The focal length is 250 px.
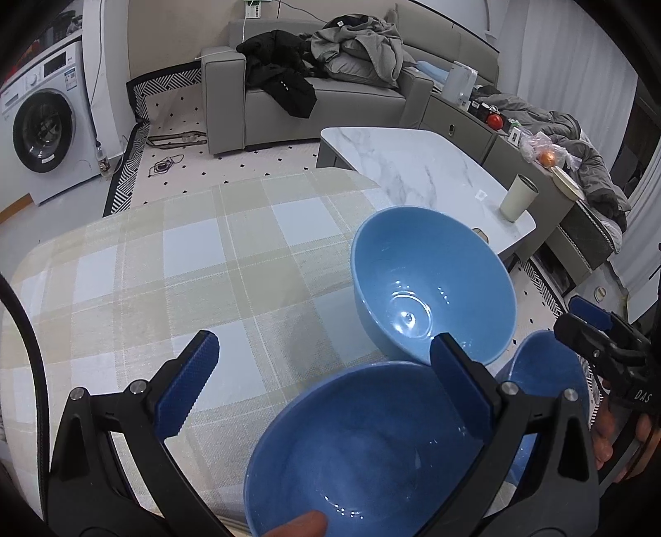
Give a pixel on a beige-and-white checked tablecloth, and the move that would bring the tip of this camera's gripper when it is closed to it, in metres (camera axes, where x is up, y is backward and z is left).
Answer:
[174,256], offset (0.044, -0.202, 0.222)

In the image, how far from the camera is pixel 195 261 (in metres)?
0.333

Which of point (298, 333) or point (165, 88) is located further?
point (165, 88)

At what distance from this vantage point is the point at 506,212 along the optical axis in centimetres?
78.4

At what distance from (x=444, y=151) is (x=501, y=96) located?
182.5 cm

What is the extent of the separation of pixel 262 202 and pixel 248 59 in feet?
4.411

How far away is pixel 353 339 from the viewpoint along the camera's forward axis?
0.285 metres

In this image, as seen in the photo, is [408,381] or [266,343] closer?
[408,381]

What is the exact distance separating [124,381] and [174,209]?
291 mm

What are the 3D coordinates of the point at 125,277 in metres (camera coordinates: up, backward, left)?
(-0.022, -0.297, 0.299)

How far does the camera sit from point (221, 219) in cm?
38.0

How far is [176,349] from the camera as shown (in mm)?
252

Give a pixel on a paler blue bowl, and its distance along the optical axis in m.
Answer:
[434,285], 0.294 m

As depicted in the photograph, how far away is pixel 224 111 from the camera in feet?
4.009

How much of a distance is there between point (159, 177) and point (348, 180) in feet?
4.566

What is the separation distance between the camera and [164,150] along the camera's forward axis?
147.4 cm

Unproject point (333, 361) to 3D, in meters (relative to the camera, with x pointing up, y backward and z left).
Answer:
(-0.110, -0.267, -0.012)

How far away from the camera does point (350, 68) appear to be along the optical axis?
1.508 meters

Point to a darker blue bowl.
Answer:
[364, 450]
